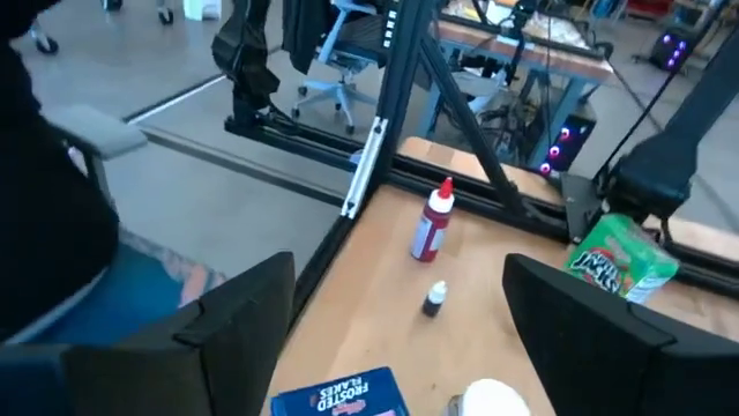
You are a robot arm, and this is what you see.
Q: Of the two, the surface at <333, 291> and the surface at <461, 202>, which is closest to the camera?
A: The surface at <333, 291> sits closer.
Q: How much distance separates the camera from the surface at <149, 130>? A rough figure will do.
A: 2.1 meters.
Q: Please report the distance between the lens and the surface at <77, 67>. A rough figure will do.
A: Somewhere near 2.6 meters.
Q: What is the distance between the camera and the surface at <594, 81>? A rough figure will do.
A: About 1.6 meters.
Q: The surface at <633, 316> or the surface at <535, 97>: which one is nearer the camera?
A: Going with the surface at <633, 316>.
